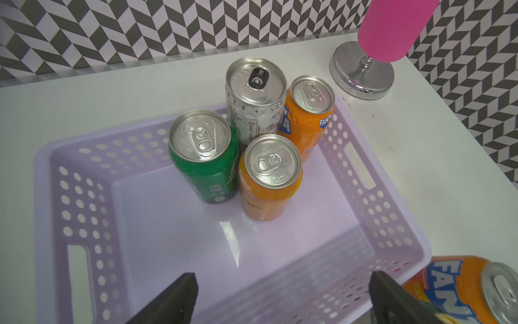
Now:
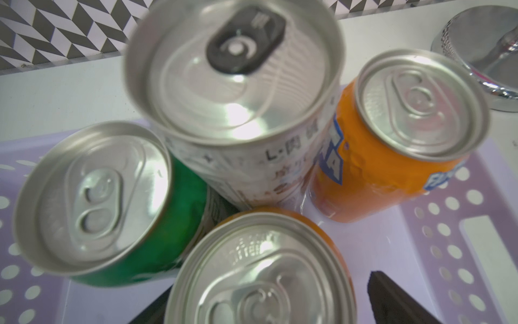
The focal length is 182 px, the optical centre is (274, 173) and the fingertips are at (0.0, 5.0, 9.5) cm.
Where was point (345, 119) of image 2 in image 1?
[288, 103]
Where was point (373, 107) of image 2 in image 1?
[297, 97]
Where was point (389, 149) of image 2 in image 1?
[305, 111]
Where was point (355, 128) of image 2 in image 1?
[292, 105]
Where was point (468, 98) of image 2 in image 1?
[329, 92]
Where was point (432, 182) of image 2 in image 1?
[321, 123]
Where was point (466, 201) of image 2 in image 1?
[343, 138]
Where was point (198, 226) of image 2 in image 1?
[237, 151]
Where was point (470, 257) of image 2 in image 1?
[350, 164]
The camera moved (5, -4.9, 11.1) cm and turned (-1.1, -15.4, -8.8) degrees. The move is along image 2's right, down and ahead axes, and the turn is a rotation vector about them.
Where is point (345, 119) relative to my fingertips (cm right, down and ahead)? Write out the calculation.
Match in image 1: (288, 103)
Lens distortion: small, but non-square pixels can throw off triangulation
Depth ≈ 8.9 cm
Right of the camera = (x − centre x) × depth / focal length = (345 − 274) × 8.9 / 182 = 3.5 cm
Down from the camera = (y − centre y) × depth / focal length = (119 − 173) × 8.9 / 182 = -2.6 cm
From the fingertips = (right, down, depth) − fingertips = (3.5, -2.6, 8.9) − (0.0, 5.0, 9.5) = (3.5, -7.6, -0.6) cm
Between the fingers? no
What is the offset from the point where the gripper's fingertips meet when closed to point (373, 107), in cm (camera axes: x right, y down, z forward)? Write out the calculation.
Match in image 1: (297, 97)
Lens distortion: small, but non-square pixels can throw off triangulation
Depth ≈ 8.1 cm
Right of the camera = (x − centre x) × depth / focal length = (373 − 274) × 8.1 / 182 = 4.4 cm
Down from the camera = (y − centre y) × depth / focal length = (107 − 173) × 8.1 / 182 = -2.9 cm
From the fingertips = (right, down, depth) − fingertips = (4.4, -2.9, 8.1) − (0.0, 5.0, 9.5) = (4.4, -7.9, -1.4) cm
Between the fingers? no
